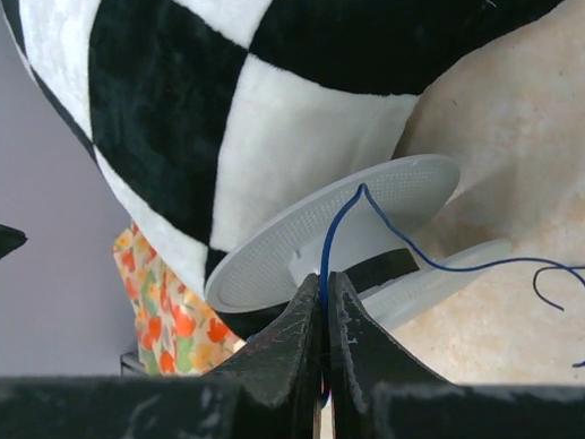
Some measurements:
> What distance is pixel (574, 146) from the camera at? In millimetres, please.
320
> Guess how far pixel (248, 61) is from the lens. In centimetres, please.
30.1
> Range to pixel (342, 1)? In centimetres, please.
27.4
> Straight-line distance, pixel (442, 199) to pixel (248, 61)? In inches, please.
7.0
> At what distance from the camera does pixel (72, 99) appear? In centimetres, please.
44.6
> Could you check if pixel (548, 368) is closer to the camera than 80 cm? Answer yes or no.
yes
